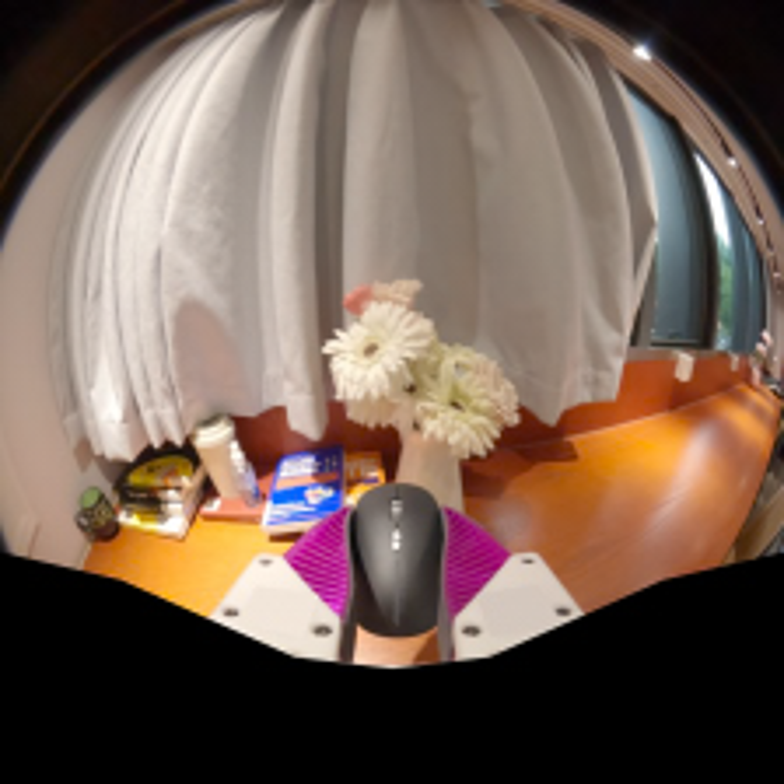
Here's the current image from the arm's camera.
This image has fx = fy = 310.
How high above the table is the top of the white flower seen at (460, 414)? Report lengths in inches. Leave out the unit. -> 11.3
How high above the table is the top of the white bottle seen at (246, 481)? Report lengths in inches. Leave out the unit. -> 5.9
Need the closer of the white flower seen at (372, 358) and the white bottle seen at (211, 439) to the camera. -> white flower
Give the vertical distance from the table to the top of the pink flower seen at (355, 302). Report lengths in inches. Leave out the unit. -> 15.4
